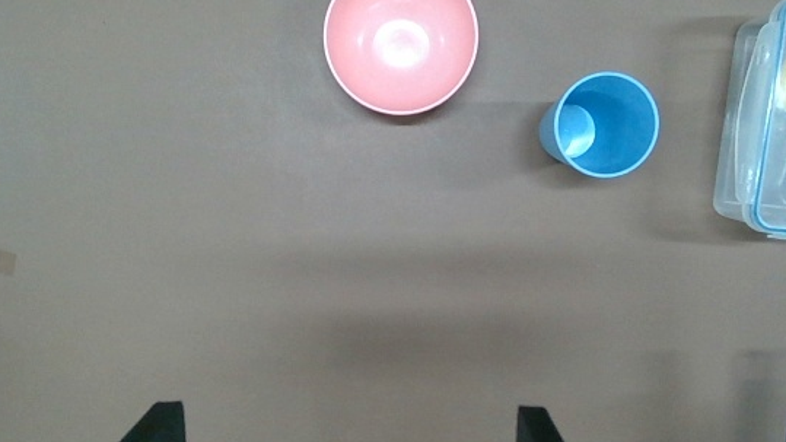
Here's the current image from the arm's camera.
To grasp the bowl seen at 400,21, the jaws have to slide right.
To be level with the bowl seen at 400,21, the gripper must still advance 39.1 centimeters.
